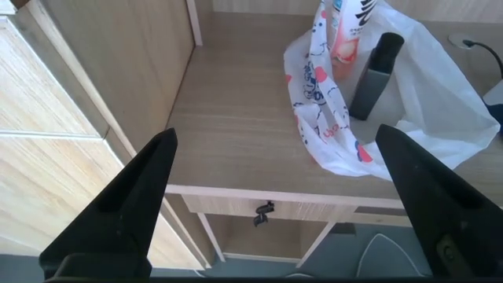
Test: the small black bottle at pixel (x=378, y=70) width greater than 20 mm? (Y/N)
Y
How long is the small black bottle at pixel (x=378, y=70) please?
131 mm
